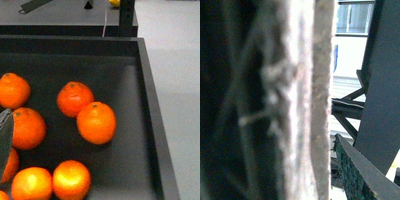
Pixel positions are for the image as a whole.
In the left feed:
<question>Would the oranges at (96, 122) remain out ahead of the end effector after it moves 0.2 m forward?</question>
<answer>yes</answer>
